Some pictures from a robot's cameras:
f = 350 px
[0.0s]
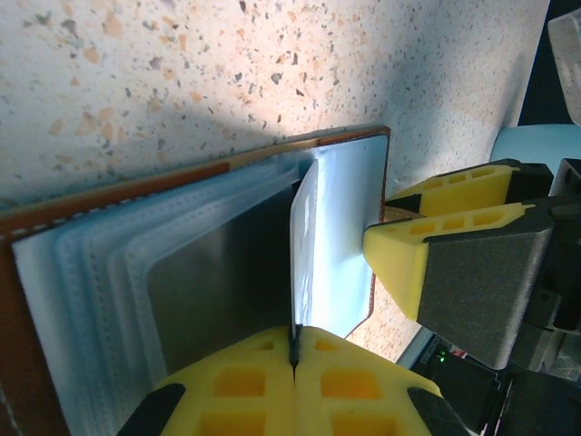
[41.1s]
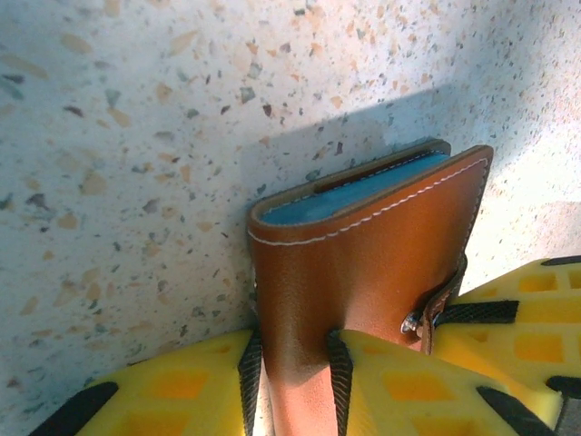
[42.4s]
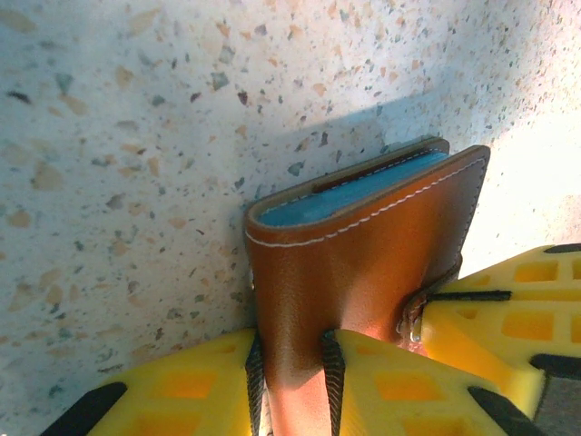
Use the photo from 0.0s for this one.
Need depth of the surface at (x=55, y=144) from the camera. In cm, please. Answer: 6.4
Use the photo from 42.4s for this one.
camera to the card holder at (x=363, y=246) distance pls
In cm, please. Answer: 7.9
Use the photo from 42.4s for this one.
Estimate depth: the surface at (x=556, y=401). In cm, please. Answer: 6.7
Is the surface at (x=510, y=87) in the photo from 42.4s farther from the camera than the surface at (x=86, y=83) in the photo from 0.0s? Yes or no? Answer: Yes.
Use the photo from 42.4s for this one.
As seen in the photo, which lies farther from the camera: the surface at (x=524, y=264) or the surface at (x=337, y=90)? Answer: surface at (x=524, y=264)
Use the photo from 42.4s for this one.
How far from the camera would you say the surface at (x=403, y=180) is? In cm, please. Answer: 8.3
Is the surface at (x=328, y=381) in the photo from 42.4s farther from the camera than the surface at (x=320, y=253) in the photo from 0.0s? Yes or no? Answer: No.
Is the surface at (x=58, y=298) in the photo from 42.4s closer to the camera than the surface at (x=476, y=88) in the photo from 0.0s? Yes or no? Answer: Yes.
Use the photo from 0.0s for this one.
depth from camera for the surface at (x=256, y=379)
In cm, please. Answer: 6.8
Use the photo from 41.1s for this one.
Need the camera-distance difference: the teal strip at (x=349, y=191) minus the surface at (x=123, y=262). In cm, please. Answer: 2.2
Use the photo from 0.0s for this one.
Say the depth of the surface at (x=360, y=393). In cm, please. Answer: 6.8
